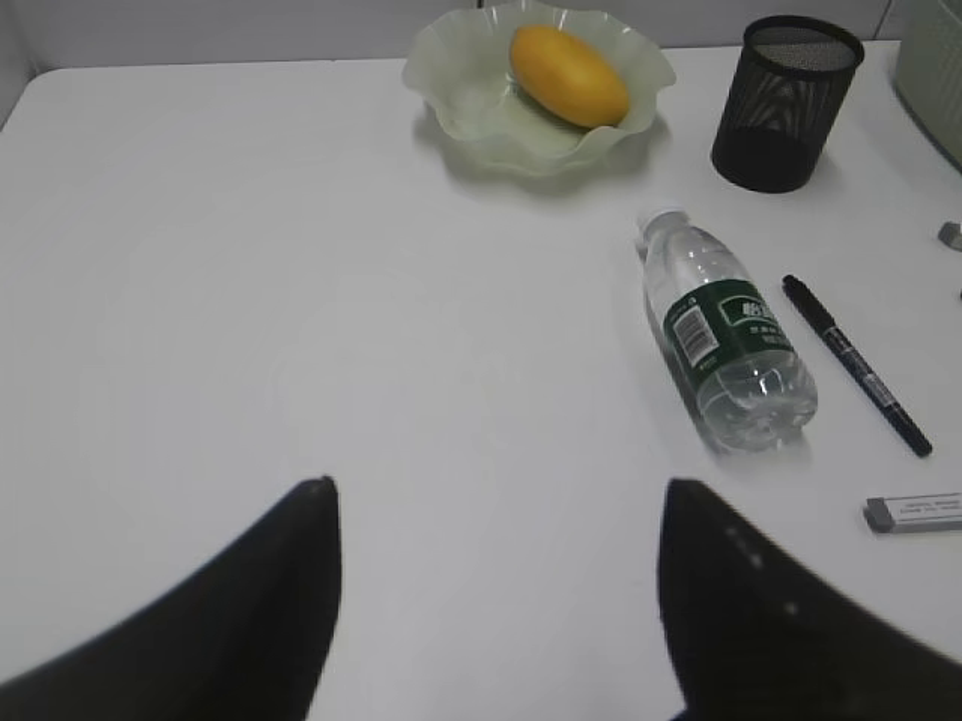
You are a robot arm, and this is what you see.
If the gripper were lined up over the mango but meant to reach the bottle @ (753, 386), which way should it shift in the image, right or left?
right
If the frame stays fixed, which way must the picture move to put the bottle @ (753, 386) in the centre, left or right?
left
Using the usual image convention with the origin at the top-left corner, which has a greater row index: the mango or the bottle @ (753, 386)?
the bottle
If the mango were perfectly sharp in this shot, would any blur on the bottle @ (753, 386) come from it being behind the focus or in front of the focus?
in front of the focus
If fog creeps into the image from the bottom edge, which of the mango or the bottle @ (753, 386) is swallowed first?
the bottle
